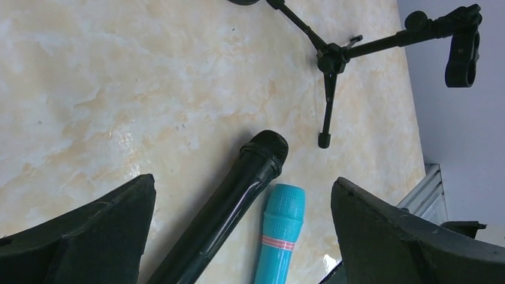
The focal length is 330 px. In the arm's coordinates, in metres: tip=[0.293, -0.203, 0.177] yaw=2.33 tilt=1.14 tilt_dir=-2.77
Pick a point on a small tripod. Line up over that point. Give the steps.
Small tripod: pixel (456, 25)
Spot straight below the gripper: (114, 184)
Error right in the picture ≈ 0.267 m
Error up in the picture ≈ 0.162 m
Picture right, in the arm's axes = (cos(yaw), sin(yaw)) = (cos(2.33), sin(2.33)) = (-0.688, 0.725)
Picture up, in the arm's axes = (-sin(yaw), cos(yaw)) = (-0.725, -0.688)
Move = error right · picture right + error up · picture up = 0.267 · (-0.688, 0.725) + 0.162 · (-0.725, -0.688) = (-0.301, 0.082) m
New position = tip + move = (0.293, -0.203) + (-0.301, 0.082) = (-0.008, -0.121) m
Distance to move = √((-0.301)² + 0.082²) = 0.312 m
Lined up to begin with (within 0.02 m)? 0.312 ≥ 0.02, so no
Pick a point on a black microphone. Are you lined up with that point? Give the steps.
Black microphone: pixel (255, 170)
Spot straight below the gripper: (114, 184)
Error right in the picture ≈ 0.126 m
Error up in the picture ≈ 0.015 m
Picture right, in the arm's axes = (cos(yaw), sin(yaw)) = (cos(2.33), sin(2.33)) = (-0.688, 0.725)
Picture up, in the arm's axes = (-sin(yaw), cos(yaw)) = (-0.725, -0.688)
Move = error right · picture right + error up · picture up = 0.126 · (-0.688, 0.725) + 0.015 · (-0.725, -0.688) = (-0.098, 0.081) m
New position = tip + move = (0.293, -0.203) + (-0.098, 0.081) = (0.195, -0.122) m
Distance to move = √((-0.098)² + 0.081²) = 0.127 m
Lined up (within 0.02 m)? 0.127 ≥ 0.02, so no
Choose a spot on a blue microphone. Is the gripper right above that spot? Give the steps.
Blue microphone: pixel (284, 213)
Spot straight below the gripper: (114, 184)
Error right in the picture ≈ 0.174 m
Error up in the picture ≈ -0.030 m
Picture right, in the arm's axes = (cos(yaw), sin(yaw)) = (cos(2.33), sin(2.33)) = (-0.688, 0.725)
Picture up, in the arm's axes = (-sin(yaw), cos(yaw)) = (-0.725, -0.688)
Move = error right · picture right + error up · picture up = 0.174 · (-0.688, 0.725) + (-0.030) · (-0.725, -0.688) = (-0.098, 0.147) m
New position = tip + move = (0.293, -0.203) + (-0.098, 0.147) = (0.195, -0.056) m
Distance to move = √((-0.098)² + 0.147²) = 0.177 m
Lined up (within 0.02 m)? 0.177 ≥ 0.02, so no
